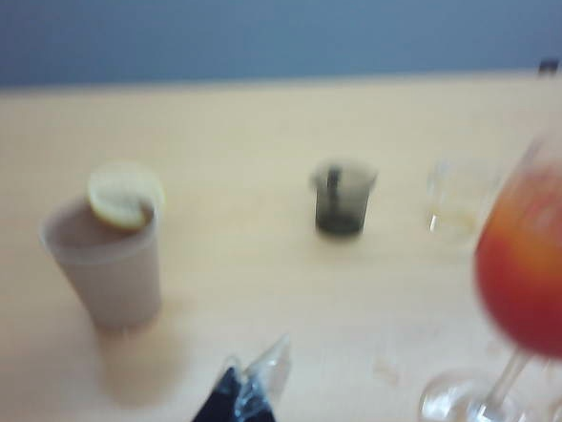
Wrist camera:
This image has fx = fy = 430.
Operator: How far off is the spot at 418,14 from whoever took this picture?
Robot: About 74.0 cm
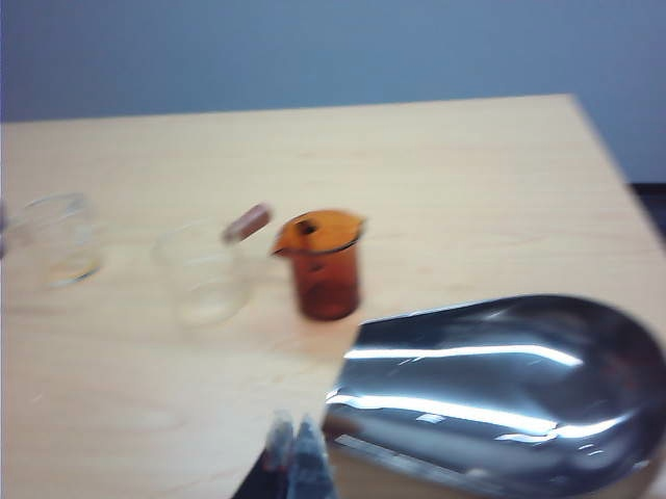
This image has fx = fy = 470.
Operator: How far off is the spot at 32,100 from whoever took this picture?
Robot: About 203.8 cm
